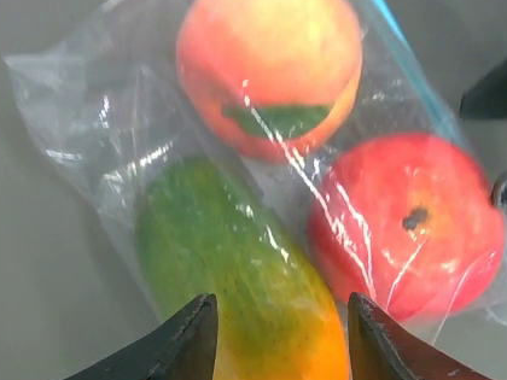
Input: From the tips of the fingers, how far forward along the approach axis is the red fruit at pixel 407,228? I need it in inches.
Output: It's 1.1 inches.
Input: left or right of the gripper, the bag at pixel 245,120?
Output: The answer is left.
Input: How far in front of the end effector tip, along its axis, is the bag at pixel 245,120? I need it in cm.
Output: 6.1 centimetres along the approach axis.
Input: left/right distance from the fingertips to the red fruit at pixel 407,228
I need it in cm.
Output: Best guess: 4.4 centimetres right.
